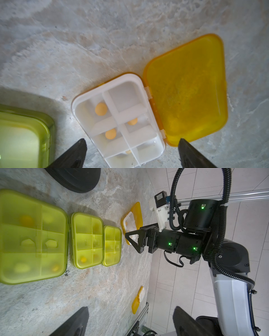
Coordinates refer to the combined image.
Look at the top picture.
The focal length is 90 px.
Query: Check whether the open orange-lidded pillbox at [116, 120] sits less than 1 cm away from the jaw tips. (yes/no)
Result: No.
